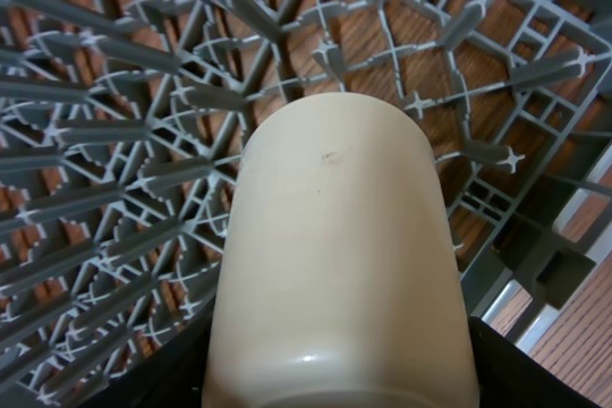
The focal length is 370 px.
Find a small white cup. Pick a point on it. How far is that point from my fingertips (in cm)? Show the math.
Where the fingertips would meet: at (337, 337), depth ≈ 9.5 cm
Small white cup: at (336, 237), depth ≈ 8.3 cm
Ahead = object depth - fingertip depth = 8.3 - 9.5 = -1.2 cm
Right of the fingertips ≈ 0.0 cm
Down from the fingertips ≈ -2.7 cm
Distance = √(ahead² + right² + down²) = √((-1.2)² + 0.0² + (-2.7)²) = 3.0 cm
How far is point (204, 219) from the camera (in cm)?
27.2
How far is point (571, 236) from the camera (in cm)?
19.1
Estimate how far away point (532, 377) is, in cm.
6.3
